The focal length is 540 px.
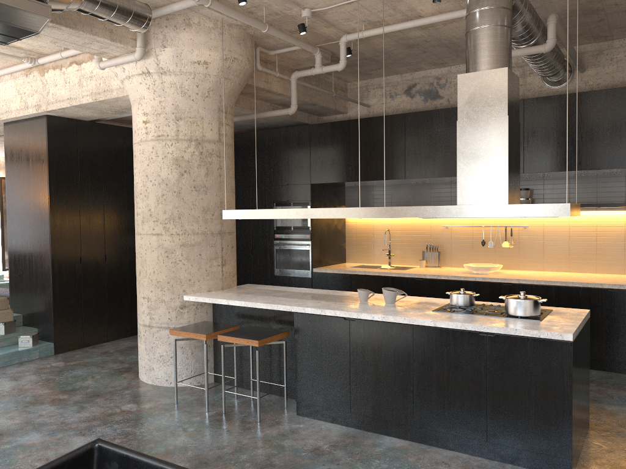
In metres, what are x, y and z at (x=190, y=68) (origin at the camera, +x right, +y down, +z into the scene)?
(-1.20, -1.63, 5.31)

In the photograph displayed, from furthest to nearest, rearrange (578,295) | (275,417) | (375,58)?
(375,58), (578,295), (275,417)

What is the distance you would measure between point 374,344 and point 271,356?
135cm

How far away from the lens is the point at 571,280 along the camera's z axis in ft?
20.1

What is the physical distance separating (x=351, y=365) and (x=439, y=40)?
4168mm

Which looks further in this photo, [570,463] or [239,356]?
[239,356]

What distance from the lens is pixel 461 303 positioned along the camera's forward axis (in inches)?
174

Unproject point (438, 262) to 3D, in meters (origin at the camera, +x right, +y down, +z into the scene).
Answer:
(1.79, 0.40, 7.71)

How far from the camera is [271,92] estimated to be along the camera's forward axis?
7.02 metres

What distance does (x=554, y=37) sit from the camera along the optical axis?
191 inches

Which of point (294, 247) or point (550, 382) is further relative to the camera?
point (294, 247)

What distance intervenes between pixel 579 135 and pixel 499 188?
2.56 metres

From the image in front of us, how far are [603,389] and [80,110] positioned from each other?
6470mm

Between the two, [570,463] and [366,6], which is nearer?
[570,463]

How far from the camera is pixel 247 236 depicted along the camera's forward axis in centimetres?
845

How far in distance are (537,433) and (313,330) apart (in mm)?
1829

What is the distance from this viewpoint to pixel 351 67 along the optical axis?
763cm

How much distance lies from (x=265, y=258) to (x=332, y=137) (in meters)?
2.10

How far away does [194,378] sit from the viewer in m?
5.54

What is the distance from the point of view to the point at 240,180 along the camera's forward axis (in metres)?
8.48

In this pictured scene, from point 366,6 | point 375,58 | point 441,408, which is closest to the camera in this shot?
point 441,408

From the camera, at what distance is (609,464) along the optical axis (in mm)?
3709

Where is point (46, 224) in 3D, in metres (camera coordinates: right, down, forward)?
(-3.36, -0.13, 6.83)
